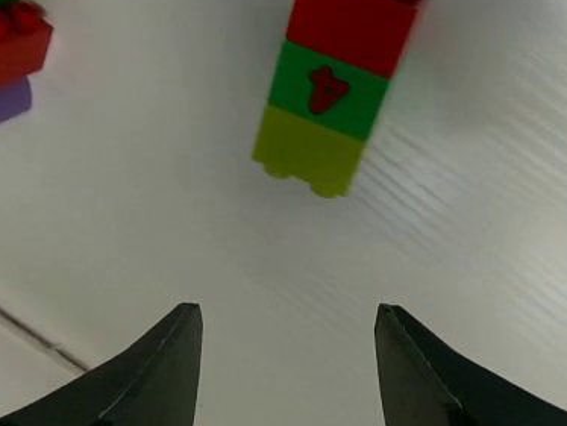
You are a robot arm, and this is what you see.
How far does the camera sit from point (449,119)? A rough figure will do.
About 19 cm from the camera.
How far does the camera sit from point (291,267)? A rough figure will do.
About 24 cm from the camera.
How far does the camera sit from point (337,397)? A rough figure will do.
About 26 cm from the camera.
How far does the camera sit from point (23,26)? A rough figure will do.
About 21 cm from the camera.
How far does the camera sit from point (534,358)? A rough figure will do.
About 22 cm from the camera.
